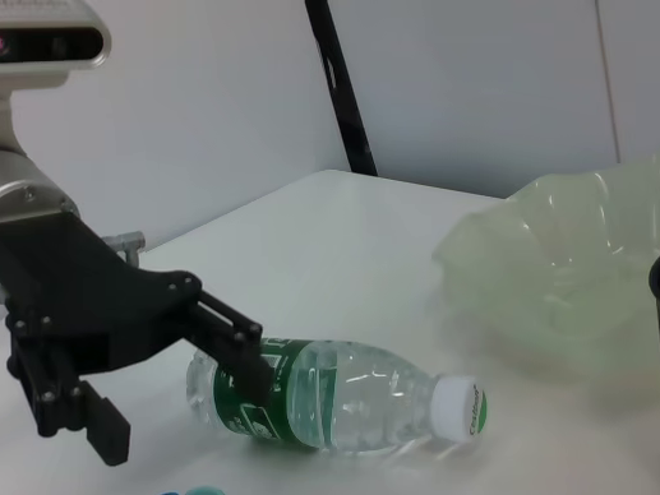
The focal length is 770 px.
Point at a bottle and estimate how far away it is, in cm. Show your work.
Position in the image: (342, 396)
Opposite edges: (329, 448), (344, 342)
Span in pixels = sqrt((344 - 329)^2 + (448 - 342)^2) = 107 px
Actual span: about 5.8 cm
Distance from the camera = focal length * actual span / span in pixels = 770 * 5.8 / 107 = 41.7 cm
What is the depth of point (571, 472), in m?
0.365
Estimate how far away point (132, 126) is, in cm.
82.1
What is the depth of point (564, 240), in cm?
52.0
